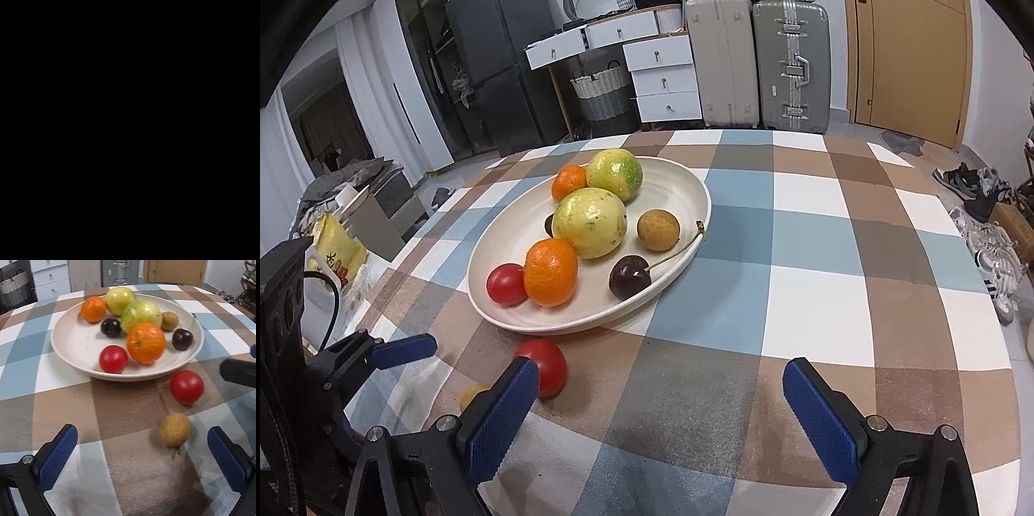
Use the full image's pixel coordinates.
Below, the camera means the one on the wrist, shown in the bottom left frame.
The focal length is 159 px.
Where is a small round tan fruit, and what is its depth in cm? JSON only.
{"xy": [174, 430], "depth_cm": 10.8}
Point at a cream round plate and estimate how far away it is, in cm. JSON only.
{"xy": [68, 347], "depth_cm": 18.1}
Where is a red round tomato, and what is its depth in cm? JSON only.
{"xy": [186, 387], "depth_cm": 13.1}
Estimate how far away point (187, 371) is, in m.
0.14
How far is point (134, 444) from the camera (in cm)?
12.1
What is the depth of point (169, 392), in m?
0.16
